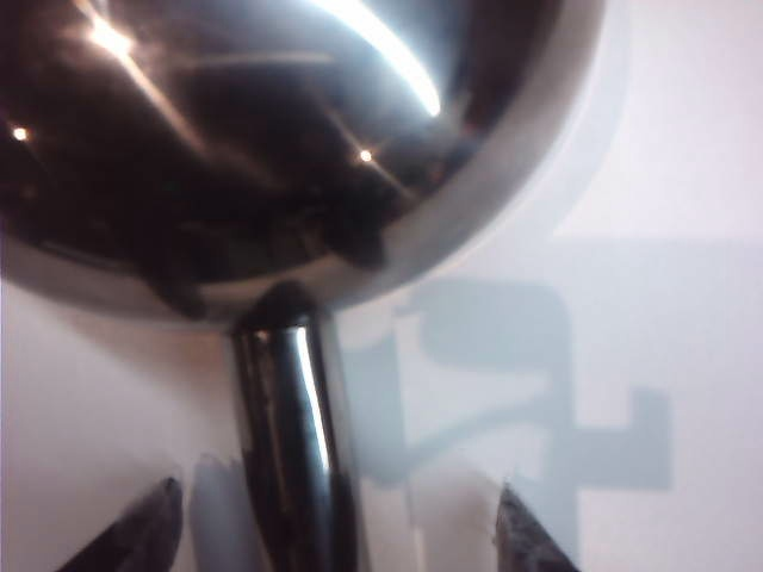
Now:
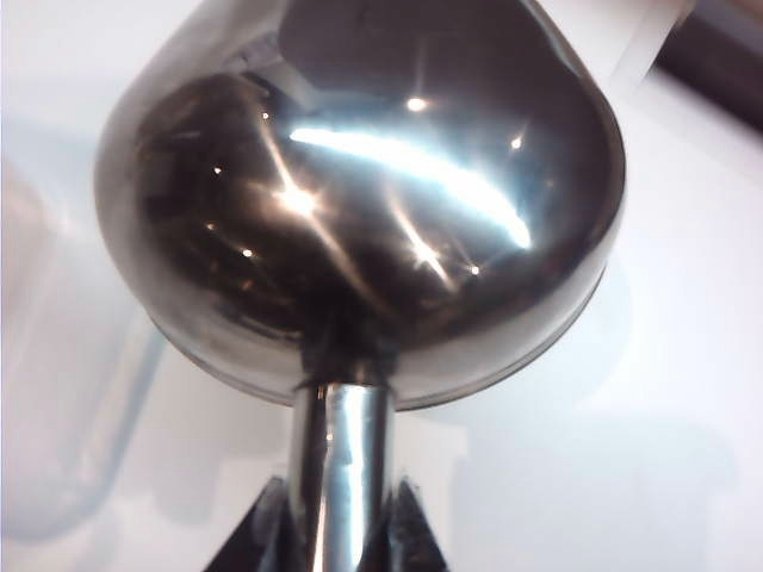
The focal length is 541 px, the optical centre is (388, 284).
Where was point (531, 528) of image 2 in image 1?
[744, 414]
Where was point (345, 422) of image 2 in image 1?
moved
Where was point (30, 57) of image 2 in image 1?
out of view
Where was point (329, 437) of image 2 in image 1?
moved
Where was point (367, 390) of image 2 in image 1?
moved
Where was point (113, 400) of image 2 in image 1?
out of view
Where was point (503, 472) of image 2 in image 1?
[711, 311]
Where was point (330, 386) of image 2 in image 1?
moved
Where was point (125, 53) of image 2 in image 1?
out of view
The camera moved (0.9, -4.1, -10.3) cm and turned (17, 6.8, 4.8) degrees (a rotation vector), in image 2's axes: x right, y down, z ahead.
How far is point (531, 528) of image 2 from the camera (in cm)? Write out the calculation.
Match in image 1: (744, 414)
Lens distortion: small
Without the rotation = (744, 414) rotated by (-17, -6.8, -4.8) degrees = (708, 554)
Parallax in x = 708 - 531 = 177 px
Pixels from centre = 708 - 388 = 320 px
Depth = (focal length × move right - pixels from centre × move ahead) / parallax = (541 × 0.9 - 320 × (-10.3)) / 177 = (486.9 - (-3296)) / 177 = 3782.9 / 177 = 21.4 cm
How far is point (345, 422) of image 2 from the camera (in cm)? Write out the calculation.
Match in image 1: it moved, so can't triangulate
Depth ≈ 8.7 cm
